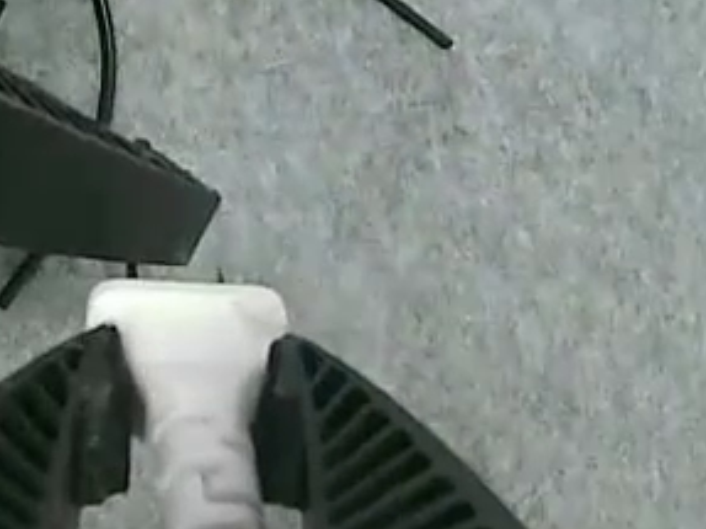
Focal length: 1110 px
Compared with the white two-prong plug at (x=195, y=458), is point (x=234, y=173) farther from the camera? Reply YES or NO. YES
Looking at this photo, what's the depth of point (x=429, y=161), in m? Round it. 0.39
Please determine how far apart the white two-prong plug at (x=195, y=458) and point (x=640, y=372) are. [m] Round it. 0.34
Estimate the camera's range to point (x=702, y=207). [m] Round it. 0.46
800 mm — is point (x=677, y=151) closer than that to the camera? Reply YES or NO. YES
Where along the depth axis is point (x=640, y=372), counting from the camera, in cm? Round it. 43
